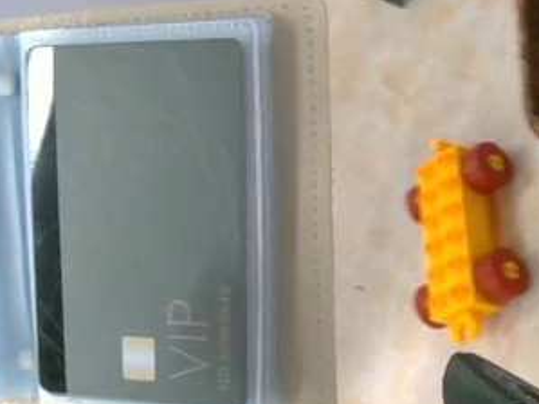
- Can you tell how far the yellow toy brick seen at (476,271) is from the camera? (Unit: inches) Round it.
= 16
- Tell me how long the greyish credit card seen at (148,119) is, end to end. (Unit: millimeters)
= 83
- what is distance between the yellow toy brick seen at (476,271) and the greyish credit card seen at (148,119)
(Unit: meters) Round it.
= 0.27
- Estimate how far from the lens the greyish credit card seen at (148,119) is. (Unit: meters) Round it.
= 0.18
